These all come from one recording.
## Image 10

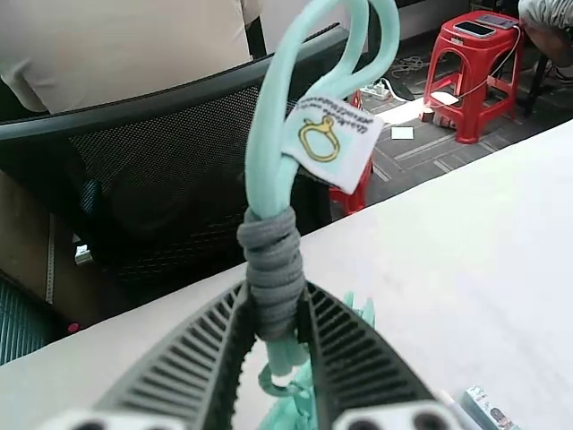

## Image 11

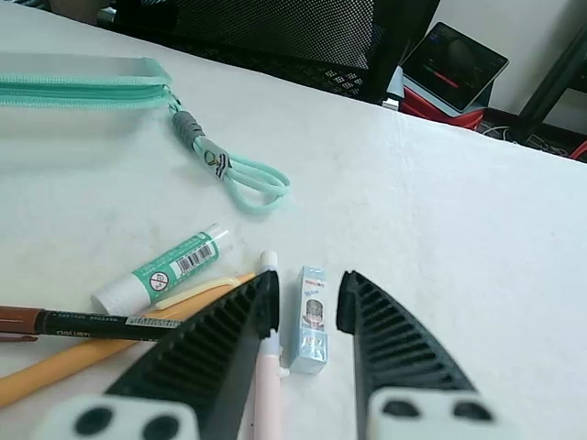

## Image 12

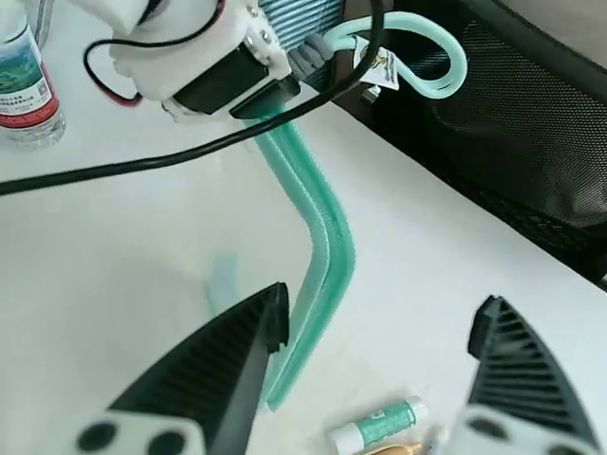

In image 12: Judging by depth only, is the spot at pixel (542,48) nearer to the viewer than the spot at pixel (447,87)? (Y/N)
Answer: N
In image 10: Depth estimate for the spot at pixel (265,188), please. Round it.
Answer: 11 cm
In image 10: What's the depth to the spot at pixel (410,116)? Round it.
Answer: 223 cm
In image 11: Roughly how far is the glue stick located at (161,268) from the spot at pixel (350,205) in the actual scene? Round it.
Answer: 16 cm
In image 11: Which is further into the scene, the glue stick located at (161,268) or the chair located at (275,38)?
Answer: the chair
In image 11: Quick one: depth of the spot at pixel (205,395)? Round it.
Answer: 8 cm
